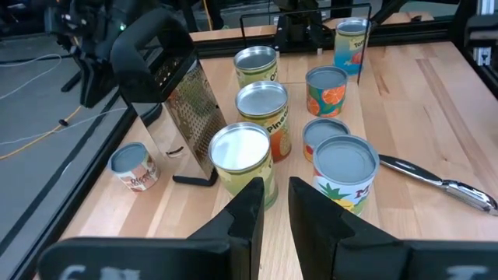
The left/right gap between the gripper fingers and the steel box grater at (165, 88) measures 11.2 centimetres left.
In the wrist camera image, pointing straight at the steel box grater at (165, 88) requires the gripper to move up.
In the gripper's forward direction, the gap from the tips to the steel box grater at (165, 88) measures 20.4 centimetres.
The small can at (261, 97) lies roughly 22.5 centimetres from the fingertips.
